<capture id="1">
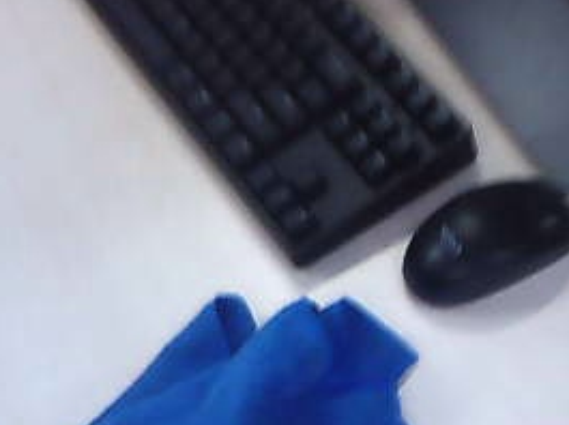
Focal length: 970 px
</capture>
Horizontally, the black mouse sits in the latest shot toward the right.
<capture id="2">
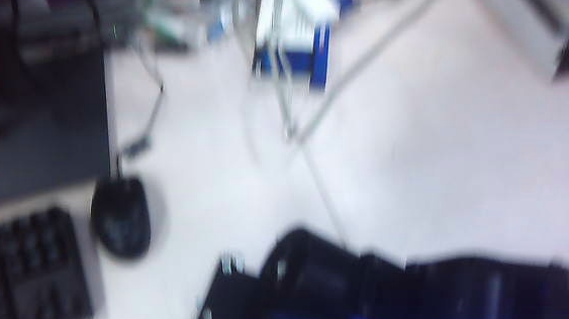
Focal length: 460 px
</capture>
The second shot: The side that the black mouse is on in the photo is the left.
